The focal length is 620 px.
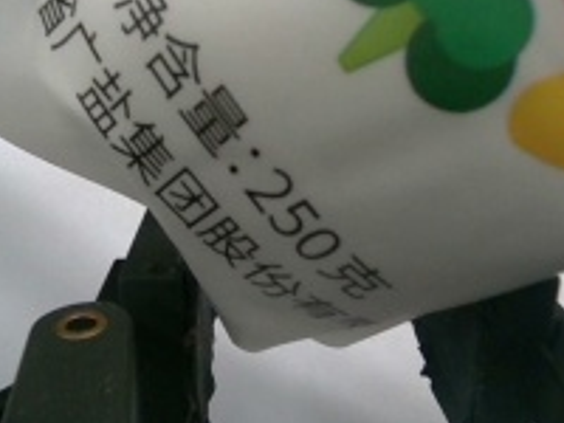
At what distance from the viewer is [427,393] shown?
0.494 feet

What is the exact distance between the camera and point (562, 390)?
2.81 inches

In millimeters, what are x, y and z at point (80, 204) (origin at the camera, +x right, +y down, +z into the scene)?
(-65, -2, 195)

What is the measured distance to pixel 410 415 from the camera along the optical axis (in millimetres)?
146

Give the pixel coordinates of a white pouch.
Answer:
(396, 74)

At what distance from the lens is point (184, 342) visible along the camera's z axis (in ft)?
0.259

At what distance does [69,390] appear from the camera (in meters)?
0.061

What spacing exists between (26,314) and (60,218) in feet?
0.123

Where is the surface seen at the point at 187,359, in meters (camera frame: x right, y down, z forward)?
(-0.012, 0.019, 0.079)

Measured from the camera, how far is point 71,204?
19.5 centimetres

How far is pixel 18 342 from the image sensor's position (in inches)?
6.07

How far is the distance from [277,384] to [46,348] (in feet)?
0.298

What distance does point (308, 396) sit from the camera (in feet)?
0.485
